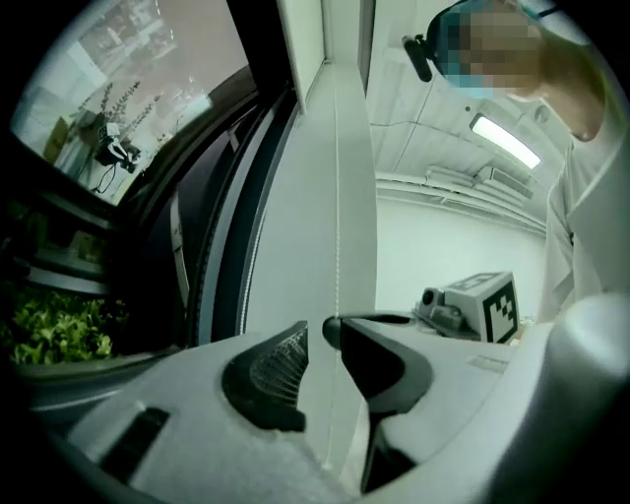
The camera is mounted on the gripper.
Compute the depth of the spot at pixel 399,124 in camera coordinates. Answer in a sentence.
The distance between the camera and the spot at pixel 399,124 comes out to 1107 mm.
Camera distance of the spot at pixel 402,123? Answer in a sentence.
Along the camera's viewing axis, the spot at pixel 402,123 is 1085 mm out.
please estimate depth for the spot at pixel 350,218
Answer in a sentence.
From the lens, the spot at pixel 350,218 is about 281 mm away.
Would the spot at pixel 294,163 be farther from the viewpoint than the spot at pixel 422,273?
No.
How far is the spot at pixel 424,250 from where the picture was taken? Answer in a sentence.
The camera depth at the spot at pixel 424,250 is 1646 mm.
